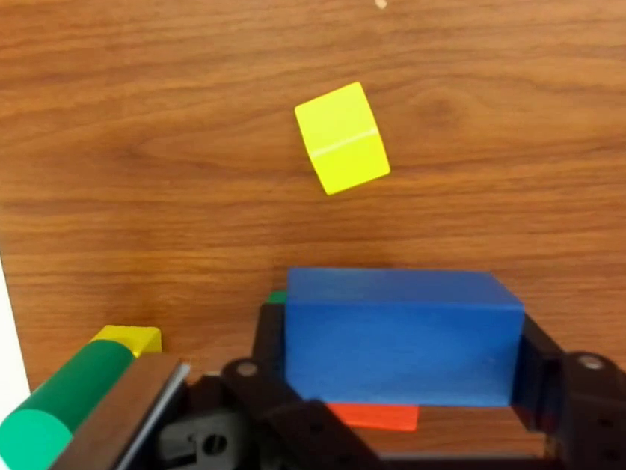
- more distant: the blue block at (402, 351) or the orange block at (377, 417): The orange block.
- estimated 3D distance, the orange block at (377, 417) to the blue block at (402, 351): 88 millimetres.
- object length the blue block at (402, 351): 62 millimetres.
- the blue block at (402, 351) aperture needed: 38 millimetres.
